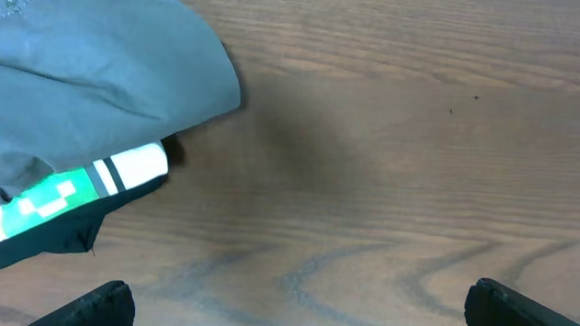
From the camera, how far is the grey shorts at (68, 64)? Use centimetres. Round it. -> 24
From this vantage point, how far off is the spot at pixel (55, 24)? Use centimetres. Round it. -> 24
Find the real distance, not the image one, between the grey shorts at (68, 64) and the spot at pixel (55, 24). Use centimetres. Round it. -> 3
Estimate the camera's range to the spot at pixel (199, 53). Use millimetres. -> 279
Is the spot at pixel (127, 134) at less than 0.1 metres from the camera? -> Nope.
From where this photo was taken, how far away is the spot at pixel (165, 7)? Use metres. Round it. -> 0.29
